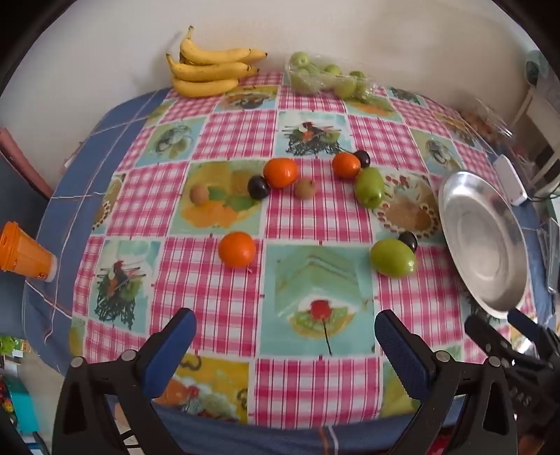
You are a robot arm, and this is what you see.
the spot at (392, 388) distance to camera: 160 mm
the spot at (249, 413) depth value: 157 mm
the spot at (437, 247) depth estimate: 221 mm
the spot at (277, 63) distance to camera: 372 mm
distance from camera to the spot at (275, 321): 195 mm
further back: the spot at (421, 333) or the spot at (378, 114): the spot at (378, 114)
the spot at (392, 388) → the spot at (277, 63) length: 625 mm
